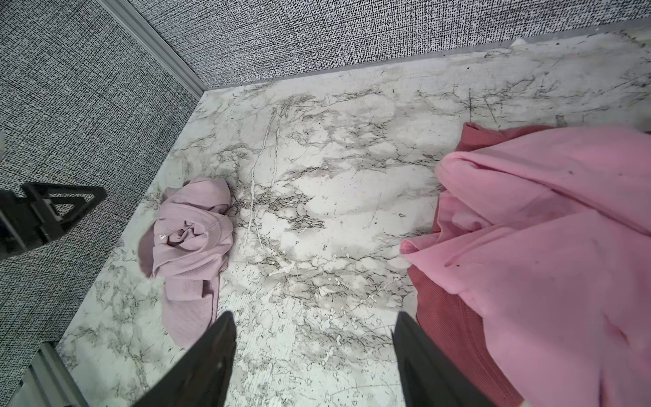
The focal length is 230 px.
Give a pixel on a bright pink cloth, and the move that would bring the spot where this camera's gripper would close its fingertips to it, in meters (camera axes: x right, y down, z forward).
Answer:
(549, 225), offset (0.158, -0.032, 0.059)

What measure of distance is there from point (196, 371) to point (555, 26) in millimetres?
547

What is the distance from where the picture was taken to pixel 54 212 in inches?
10.76

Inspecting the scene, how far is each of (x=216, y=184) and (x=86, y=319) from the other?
42.1 centimetres

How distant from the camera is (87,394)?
407mm

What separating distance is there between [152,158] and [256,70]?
0.397m

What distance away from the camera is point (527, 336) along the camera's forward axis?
0.155 meters

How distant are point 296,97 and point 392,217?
0.339 m

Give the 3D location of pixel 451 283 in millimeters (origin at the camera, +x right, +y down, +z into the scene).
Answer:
(121, 74, 204)

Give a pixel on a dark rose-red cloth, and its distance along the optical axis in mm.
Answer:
(454,327), 215 mm

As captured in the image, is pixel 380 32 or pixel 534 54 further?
pixel 380 32

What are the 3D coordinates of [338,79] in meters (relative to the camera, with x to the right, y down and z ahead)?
(0.047, -0.226, 0.474)

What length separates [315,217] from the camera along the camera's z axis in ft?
1.191

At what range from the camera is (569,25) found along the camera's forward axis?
328 mm

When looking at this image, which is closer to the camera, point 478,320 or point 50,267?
point 478,320

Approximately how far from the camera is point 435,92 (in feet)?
1.194

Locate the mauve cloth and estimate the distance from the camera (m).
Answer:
(191, 239), 0.386 m

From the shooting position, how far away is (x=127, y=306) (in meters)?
0.459

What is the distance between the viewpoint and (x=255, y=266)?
0.373m

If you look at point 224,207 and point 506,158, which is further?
point 224,207
